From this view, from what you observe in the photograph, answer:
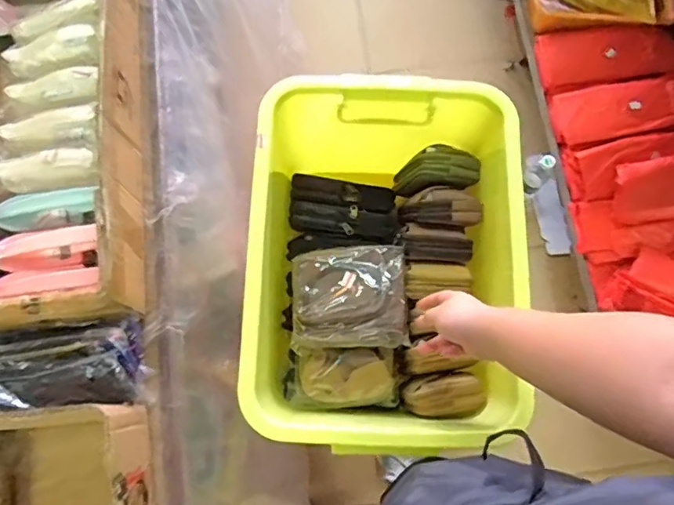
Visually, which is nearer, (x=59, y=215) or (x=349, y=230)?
(x=59, y=215)

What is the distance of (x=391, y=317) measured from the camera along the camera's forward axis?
75.9cm

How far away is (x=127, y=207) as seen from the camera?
656 mm

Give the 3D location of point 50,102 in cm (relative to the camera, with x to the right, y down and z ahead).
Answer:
(-40.1, -21.0, 72.8)

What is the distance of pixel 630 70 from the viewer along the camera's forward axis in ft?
4.221

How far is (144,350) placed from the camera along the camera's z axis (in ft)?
2.189

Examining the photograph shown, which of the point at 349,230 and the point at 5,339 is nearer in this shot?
the point at 5,339

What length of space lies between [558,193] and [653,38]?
431 millimetres

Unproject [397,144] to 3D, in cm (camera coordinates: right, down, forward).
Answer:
(10.6, -18.8, 90.7)

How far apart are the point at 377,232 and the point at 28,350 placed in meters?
0.532

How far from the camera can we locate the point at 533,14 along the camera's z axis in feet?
4.590

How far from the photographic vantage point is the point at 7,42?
759 mm

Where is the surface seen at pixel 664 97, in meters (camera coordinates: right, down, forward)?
(0.779, -0.368, 1.238)

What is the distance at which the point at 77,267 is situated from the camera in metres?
0.659

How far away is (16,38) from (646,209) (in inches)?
52.41

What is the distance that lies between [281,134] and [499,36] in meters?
1.161

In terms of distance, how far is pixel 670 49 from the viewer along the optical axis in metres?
1.281

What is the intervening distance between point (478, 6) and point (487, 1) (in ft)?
0.096

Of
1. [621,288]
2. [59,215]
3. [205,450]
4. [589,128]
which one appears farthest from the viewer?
[589,128]

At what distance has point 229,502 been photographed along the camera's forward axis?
1.050 metres

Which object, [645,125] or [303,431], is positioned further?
[645,125]

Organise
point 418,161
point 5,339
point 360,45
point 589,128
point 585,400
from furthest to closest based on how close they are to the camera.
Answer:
point 360,45 → point 589,128 → point 418,161 → point 5,339 → point 585,400

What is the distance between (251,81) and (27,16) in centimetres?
50.1
